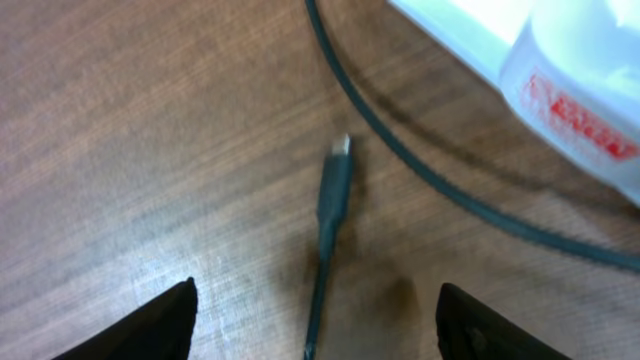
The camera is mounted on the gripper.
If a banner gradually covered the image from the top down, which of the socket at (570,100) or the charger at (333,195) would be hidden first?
The socket.

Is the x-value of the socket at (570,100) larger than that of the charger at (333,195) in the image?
Yes.

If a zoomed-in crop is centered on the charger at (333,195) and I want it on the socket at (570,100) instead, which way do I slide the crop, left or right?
Right.

